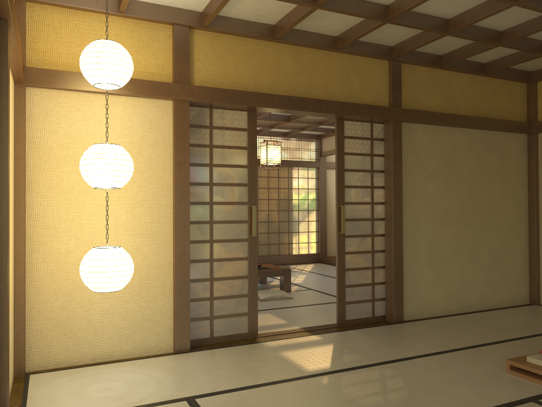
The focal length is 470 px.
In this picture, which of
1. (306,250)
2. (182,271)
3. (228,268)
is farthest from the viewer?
(306,250)

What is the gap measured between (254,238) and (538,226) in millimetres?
3934

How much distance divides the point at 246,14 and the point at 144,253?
7.68 ft

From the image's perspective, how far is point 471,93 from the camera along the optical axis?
5768 millimetres

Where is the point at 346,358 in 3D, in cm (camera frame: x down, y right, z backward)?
(129, 63, -392)

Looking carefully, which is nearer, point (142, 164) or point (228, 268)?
point (142, 164)

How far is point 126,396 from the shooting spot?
3.15 metres

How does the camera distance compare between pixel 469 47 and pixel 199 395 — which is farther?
pixel 469 47

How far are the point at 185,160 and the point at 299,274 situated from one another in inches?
207

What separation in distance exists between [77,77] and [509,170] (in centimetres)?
518

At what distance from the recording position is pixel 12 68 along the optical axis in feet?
10.5

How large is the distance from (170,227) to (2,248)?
184 cm

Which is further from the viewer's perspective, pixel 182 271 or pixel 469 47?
pixel 469 47

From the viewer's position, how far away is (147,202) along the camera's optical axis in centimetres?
407

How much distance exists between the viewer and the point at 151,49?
411 centimetres

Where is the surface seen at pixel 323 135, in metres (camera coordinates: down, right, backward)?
(-1.55, 1.20, -10.81)

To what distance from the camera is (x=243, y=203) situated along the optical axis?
4.59m

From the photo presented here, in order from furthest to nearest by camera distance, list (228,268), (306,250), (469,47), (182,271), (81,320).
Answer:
(306,250) > (469,47) > (228,268) > (182,271) > (81,320)

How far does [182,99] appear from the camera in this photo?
13.6ft

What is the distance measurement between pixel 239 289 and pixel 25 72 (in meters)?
2.61

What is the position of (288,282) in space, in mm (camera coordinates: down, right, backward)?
(1193, 269, -7123)

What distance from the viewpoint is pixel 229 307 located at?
452 centimetres

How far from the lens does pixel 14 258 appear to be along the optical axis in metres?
3.55
